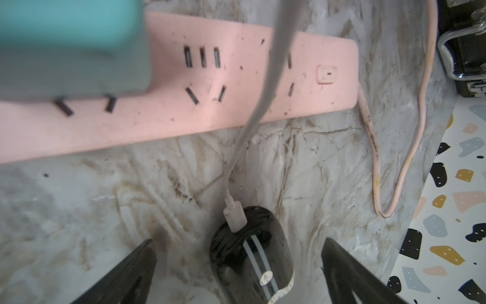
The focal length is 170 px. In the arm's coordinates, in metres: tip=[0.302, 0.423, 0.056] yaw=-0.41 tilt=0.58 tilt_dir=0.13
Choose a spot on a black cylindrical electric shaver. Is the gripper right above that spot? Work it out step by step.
Black cylindrical electric shaver: at (252, 257)
Spot straight below the gripper: (224, 227)
Gap right in the picture: about 0.011 m
Gap up in the picture: about -0.013 m
Picture right, in the arm's axes = (cos(yaw), sin(yaw)) = (cos(-0.41), sin(-0.41)) = (0.917, -0.399)
Picture up, in the arm's axes = (-sin(yaw), cos(yaw)) = (0.399, 0.917)
Move = gap right * picture right + gap up * picture up = 0.011 * (0.917, -0.399) + (-0.013) * (0.399, 0.917) = (0.005, -0.016) m
Goal = tip + move = (0.302, 0.423) + (0.005, -0.016) = (0.307, 0.407) m
Distance to move = sqrt(0.005^2 + (-0.016)^2) = 0.017 m
Lined up (within 0.02 m)? 0.017 < 0.02, so yes
